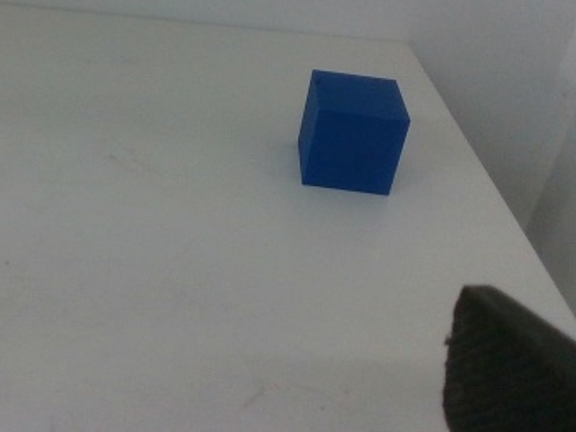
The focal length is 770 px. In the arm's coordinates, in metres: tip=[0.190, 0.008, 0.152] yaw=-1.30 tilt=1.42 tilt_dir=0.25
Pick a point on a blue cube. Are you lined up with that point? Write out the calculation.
Blue cube: pixel (351, 131)
Where the gripper would land if lowered vertically: below the picture
Offset right in the picture ≈ 0.102 m
Offset up in the picture ≈ 0.288 m
Picture right, in the arm's axes = (cos(yaw), sin(yaw)) = (cos(-1.30), sin(-1.30)) = (0.267, -0.964)
Picture up, in the arm's axes = (-sin(yaw), cos(yaw)) = (0.964, 0.267)
Move = offset right × picture right + offset up × picture up = 0.102 × (0.267, -0.964) + 0.288 × (0.964, 0.267) = (0.305, -0.021) m
Goal = tip + move = (0.190, 0.008) + (0.305, -0.021) = (0.495, -0.013) m
Length of the move = √(0.305² + (-0.021)²) = 0.306 m
Lined up (within 0.02 m)? 0.306 ≥ 0.02, so no
